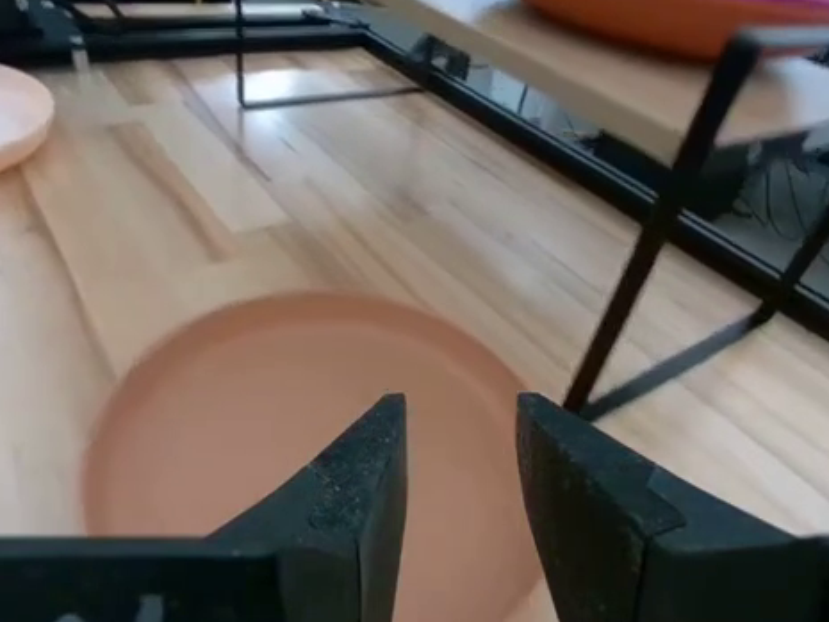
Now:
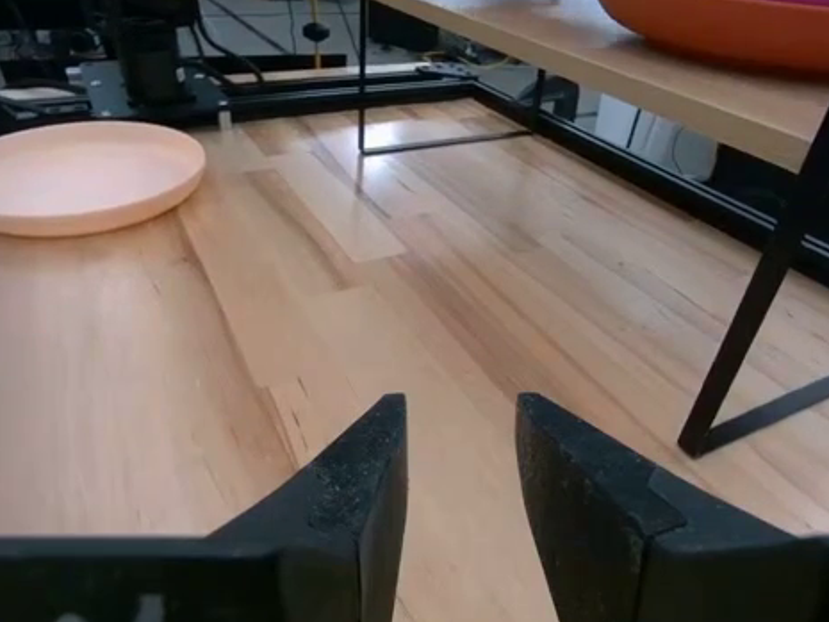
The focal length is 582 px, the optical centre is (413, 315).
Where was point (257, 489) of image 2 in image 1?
[116, 496]
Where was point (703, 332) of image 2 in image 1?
[582, 304]
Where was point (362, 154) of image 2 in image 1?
[242, 107]
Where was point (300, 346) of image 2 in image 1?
[167, 329]
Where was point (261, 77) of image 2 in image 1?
[118, 10]
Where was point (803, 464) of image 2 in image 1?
[666, 434]
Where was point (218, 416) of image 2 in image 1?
[70, 414]
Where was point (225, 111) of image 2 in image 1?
[80, 50]
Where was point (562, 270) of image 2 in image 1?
[450, 240]
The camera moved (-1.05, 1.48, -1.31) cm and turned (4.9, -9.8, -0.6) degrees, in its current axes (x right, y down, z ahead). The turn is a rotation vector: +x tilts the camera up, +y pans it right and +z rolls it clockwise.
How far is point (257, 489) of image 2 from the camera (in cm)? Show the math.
Match in image 1: (116, 496)
Lens distortion: small
Without the rotation = (116, 496) rotated by (-4.9, 9.8, 0.6) degrees = (224, 535)
Disparity in y = 535 - 489 = 46 px
Pixels from centre = 535 - 315 = 220 px
Depth = (focal length * move down - pixels from centre * move ahead) / disparity = (582 * 1.48 - 220 * (-1.31)) / 46 = (861.36 - (-288.2)) / 46 = 1149.56 / 46 = 25.0 cm
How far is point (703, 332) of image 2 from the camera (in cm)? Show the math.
Match in image 1: (582, 304)
Lens distortion: small
Without the rotation = (582, 304) rotated by (-4.9, 9.8, 0.6) degrees = (697, 357)
Disparity in y = 357 - 332 = 25 px
Pixels from centre = 357 - 315 = 42 px
Depth = (focal length * move down - pixels from centre * move ahead) / disparity = (582 * 1.48 - 42 * (-1.31)) / 25 = (861.36 - (-55.02)) / 25 = 916.38 / 25 = 36.7 cm
